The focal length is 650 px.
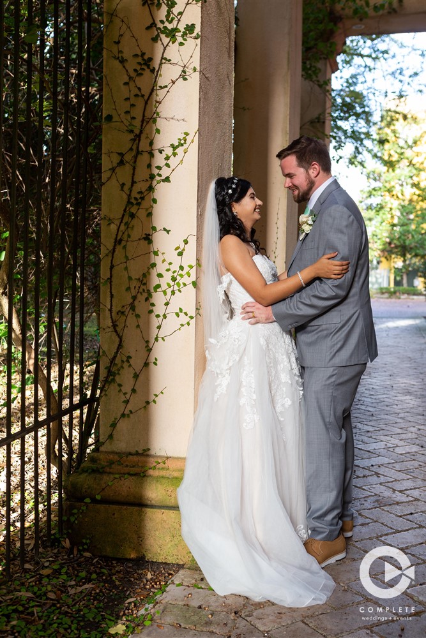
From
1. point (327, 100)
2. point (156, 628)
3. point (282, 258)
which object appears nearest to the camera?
point (156, 628)

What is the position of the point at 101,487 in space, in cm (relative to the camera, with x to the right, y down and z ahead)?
(-61, 93, 358)

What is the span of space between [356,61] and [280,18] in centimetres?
511

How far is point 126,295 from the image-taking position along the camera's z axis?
3533 mm

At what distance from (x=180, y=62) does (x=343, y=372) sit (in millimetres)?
1825

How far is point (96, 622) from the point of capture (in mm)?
2963

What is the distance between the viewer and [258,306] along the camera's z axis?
11.4 feet

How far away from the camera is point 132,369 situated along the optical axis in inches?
141

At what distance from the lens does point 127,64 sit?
3.44m

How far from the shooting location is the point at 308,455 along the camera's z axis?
11.4 feet

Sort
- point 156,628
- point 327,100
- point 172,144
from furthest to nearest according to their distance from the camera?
1. point 327,100
2. point 172,144
3. point 156,628

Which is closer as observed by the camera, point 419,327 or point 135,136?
point 135,136

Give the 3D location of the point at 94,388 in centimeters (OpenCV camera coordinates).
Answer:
(-70, 41, 384)

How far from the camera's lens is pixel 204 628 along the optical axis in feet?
9.23

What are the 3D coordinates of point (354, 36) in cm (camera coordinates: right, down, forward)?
(210, -422, 970)

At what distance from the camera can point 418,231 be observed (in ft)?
110

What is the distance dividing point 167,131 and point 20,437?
1.72 metres

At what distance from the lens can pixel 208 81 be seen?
3471 millimetres

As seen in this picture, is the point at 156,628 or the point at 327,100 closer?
the point at 156,628

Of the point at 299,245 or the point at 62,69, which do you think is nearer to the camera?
the point at 299,245

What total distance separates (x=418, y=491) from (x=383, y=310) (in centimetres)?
2284

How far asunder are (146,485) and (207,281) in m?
1.15

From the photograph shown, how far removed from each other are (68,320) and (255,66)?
10.6 feet
